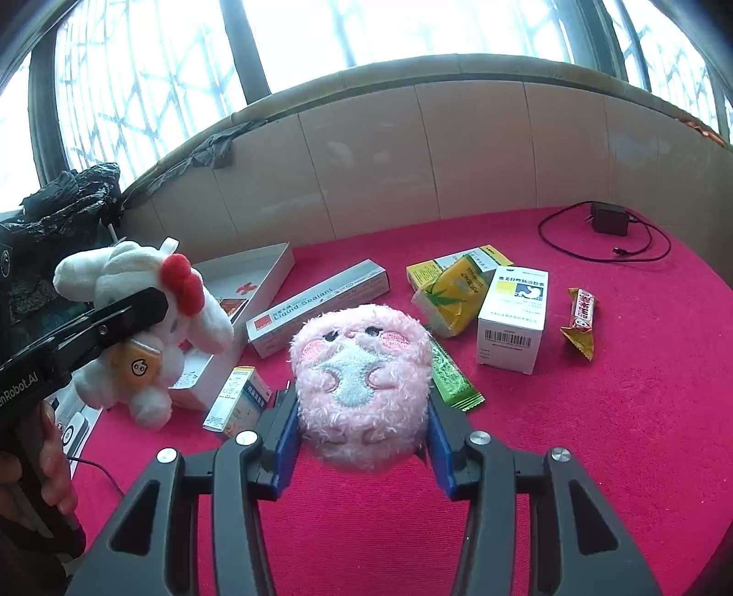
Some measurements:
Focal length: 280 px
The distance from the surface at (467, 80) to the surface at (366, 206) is 31.6 centimeters.
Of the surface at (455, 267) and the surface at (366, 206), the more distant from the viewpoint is the surface at (366, 206).
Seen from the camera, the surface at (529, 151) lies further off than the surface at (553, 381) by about 19.5 centimeters.
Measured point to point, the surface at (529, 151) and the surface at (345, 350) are 50.9 centimeters apart.
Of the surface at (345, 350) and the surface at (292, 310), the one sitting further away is the surface at (292, 310).
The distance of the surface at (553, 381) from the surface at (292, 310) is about 27.2 centimeters.
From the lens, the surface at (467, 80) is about 34.9 centimeters away.
